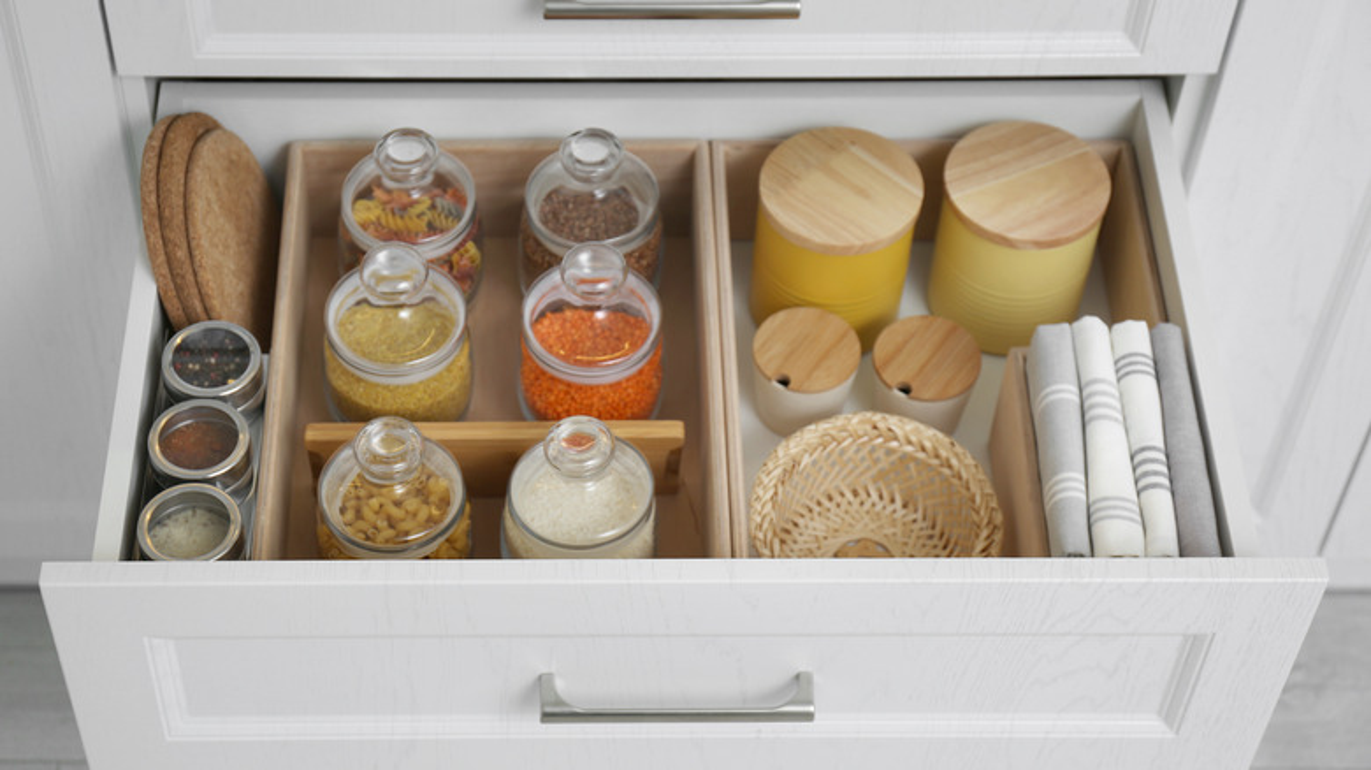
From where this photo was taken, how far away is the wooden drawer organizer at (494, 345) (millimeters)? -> 1526 millimeters
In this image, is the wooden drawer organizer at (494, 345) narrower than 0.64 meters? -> yes
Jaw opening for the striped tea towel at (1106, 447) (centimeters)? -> 2.5 centimeters
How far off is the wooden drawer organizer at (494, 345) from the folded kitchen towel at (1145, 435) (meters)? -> 0.456 meters
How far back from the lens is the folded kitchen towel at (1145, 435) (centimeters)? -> 136.4 centimeters
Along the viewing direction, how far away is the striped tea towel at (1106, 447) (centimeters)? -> 135.9 centimeters
